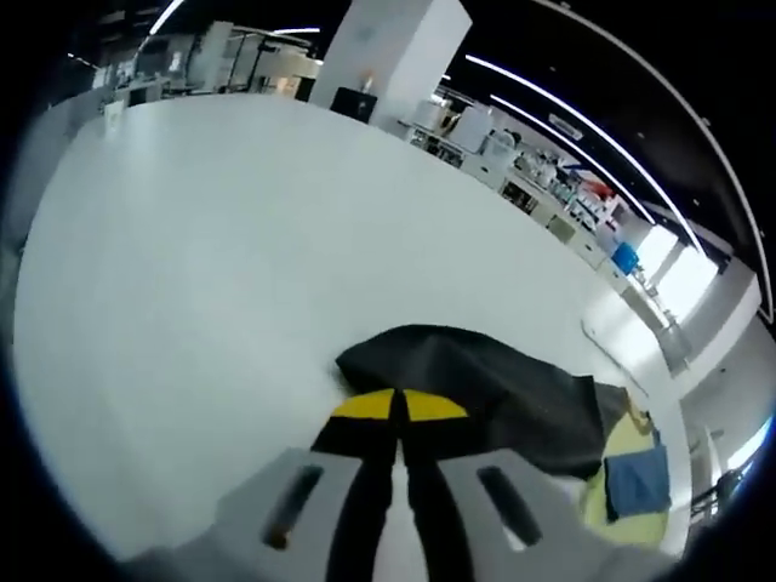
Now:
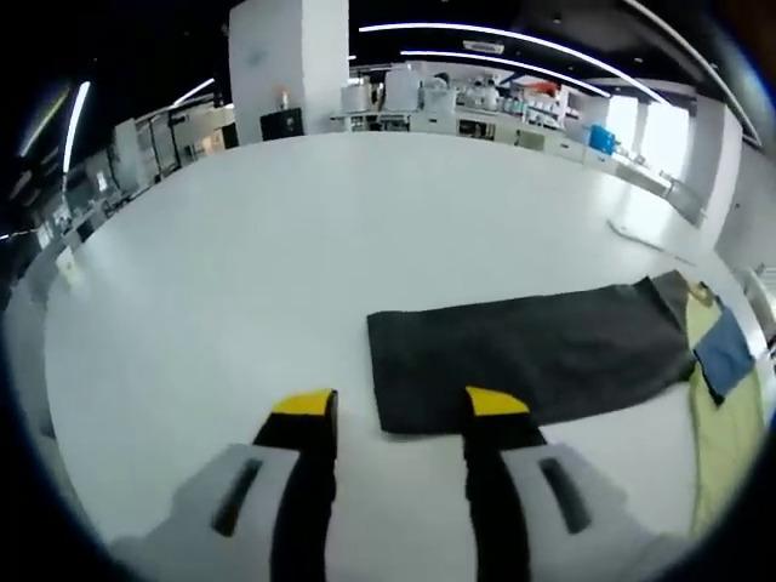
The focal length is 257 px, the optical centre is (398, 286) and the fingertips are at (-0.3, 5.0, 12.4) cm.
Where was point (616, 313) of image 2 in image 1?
[542, 385]
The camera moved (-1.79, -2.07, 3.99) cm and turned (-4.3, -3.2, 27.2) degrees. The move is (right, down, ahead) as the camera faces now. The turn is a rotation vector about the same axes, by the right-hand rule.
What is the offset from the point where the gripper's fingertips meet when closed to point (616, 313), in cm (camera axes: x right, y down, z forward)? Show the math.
Match in image 1: (542, 385)
Lens distortion: too large to triangulate
Depth by eye ≈ 17.2 cm
Right of the camera ≈ 20.2 cm
Down from the camera ≈ 2.5 cm
From the fingertips = (right, down, depth) - fingertips = (20.2, 2.5, 17.2) - (-0.3, 5.0, 12.4) = (20.5, -2.5, 4.8) cm
Between the fingers? no
